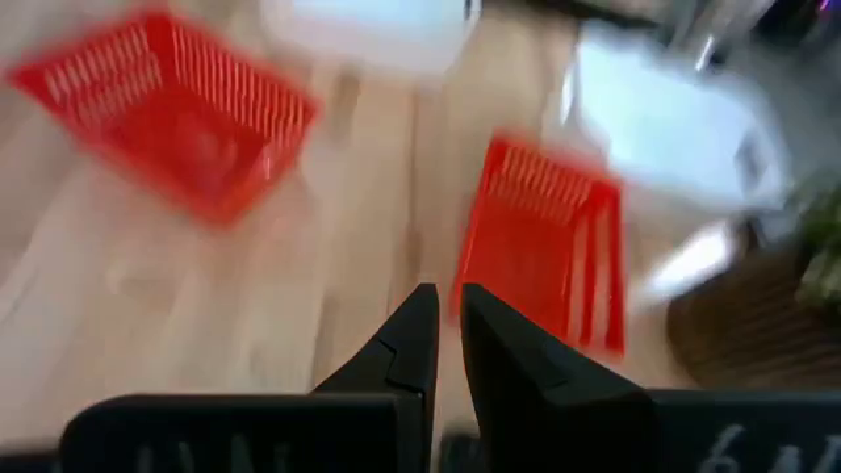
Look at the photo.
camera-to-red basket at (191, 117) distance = 31.0 cm.
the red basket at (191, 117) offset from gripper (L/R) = 17.6 cm to the left.
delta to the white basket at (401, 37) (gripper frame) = 2.5 cm to the left, then 8.6 cm up, then 31.0 cm forward.
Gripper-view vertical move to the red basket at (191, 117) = Up.
